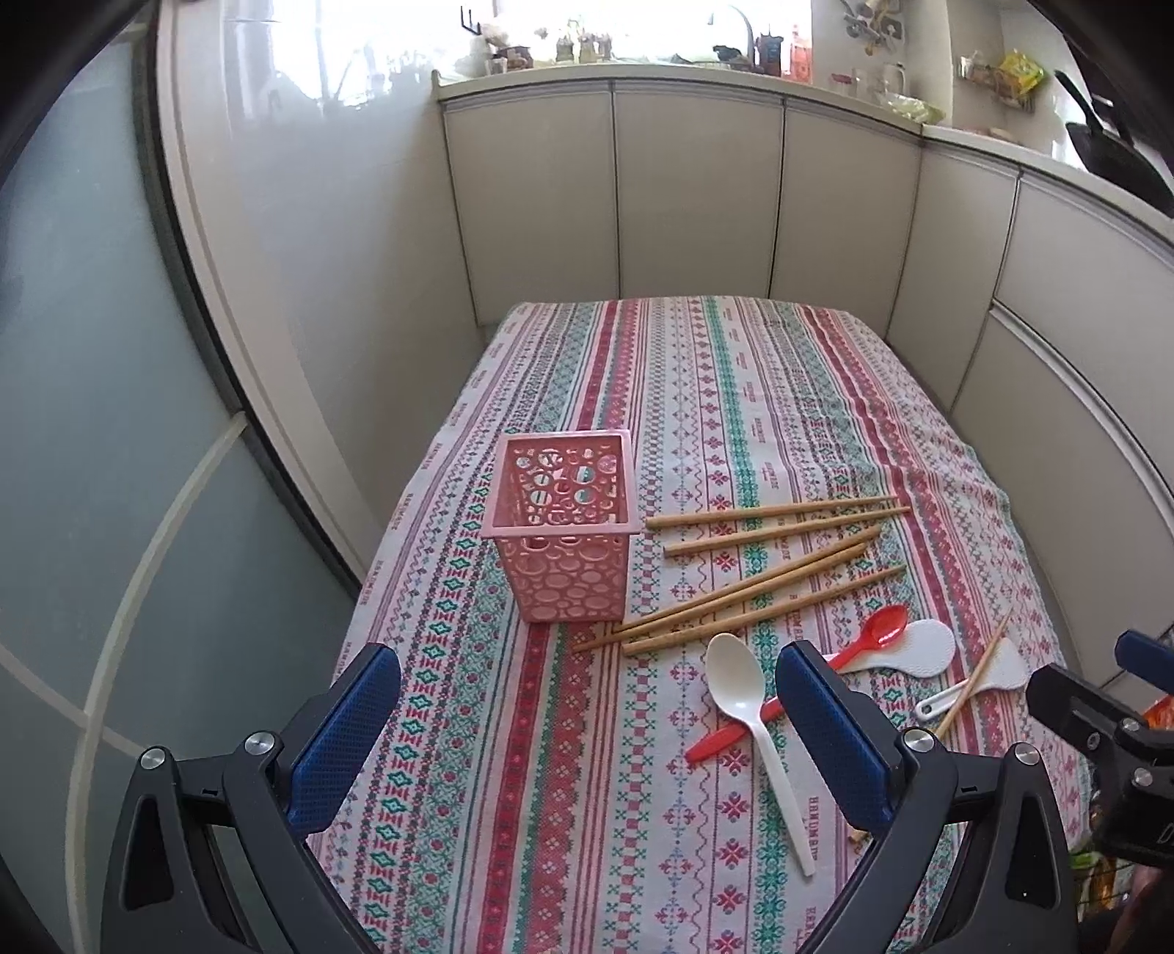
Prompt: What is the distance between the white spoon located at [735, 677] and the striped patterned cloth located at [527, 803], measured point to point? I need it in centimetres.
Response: ~14.4 cm

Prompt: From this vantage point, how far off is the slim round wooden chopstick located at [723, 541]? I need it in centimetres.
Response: ~33.0 cm

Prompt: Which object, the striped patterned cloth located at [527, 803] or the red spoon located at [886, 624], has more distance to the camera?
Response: the red spoon

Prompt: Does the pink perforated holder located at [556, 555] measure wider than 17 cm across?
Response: no

